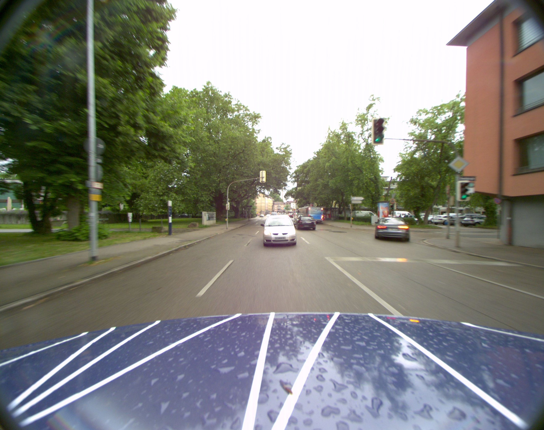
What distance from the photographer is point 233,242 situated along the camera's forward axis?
12305mm

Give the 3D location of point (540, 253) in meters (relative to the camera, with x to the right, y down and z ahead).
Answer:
(11.29, 1.55, 8.08)

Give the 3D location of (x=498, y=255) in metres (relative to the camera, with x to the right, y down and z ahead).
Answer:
(9.43, 1.60, 8.00)

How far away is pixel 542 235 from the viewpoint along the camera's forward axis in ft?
27.1

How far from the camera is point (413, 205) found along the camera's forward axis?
26.4m

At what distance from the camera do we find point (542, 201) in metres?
8.23

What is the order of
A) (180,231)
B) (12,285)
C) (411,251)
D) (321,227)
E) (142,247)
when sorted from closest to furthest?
(12,285)
(411,251)
(142,247)
(180,231)
(321,227)

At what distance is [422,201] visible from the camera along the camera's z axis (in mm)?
25653

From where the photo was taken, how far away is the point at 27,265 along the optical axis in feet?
20.1

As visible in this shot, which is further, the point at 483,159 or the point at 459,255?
the point at 483,159

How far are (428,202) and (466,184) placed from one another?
69.0 feet

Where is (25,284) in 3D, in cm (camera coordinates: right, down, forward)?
(-609, 166, 469)

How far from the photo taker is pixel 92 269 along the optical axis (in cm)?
593

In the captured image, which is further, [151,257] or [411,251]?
[411,251]

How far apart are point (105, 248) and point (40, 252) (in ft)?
6.36

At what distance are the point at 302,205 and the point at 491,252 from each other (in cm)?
6315

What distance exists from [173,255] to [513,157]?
1651 cm

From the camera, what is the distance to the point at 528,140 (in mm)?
8587

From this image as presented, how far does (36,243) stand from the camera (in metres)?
9.47

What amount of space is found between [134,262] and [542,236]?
55.0ft

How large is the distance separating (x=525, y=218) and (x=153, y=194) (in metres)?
30.5

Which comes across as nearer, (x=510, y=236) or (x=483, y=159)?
(x=510, y=236)

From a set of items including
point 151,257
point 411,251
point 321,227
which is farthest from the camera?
point 321,227
